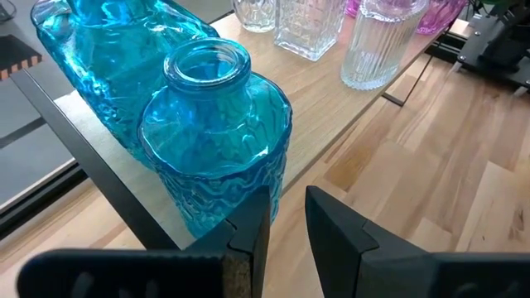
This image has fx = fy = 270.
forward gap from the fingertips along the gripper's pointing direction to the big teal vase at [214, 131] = 6 mm
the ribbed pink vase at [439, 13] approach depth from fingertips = 213 mm
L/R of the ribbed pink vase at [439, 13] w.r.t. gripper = Right
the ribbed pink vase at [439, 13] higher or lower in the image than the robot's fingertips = Higher
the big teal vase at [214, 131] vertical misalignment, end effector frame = 27 mm up
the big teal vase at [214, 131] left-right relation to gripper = Left
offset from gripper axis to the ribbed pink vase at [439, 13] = 169 mm to the right, then 96 mm up
